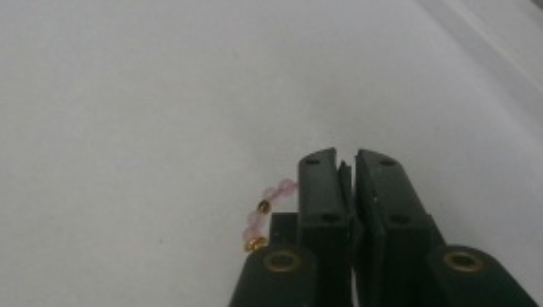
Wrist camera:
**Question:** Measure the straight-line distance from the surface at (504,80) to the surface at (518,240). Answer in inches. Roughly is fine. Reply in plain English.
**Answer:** The distance is about 2 inches.

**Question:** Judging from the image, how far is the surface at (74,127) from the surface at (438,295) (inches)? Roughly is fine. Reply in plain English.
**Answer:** roughly 5 inches

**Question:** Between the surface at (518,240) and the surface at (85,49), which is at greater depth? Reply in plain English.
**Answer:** The surface at (85,49), it's more distant.

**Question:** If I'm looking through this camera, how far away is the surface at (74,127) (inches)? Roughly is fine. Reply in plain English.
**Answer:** Roughly 6 inches.

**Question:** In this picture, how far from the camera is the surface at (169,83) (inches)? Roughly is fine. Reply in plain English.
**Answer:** Roughly 6 inches.

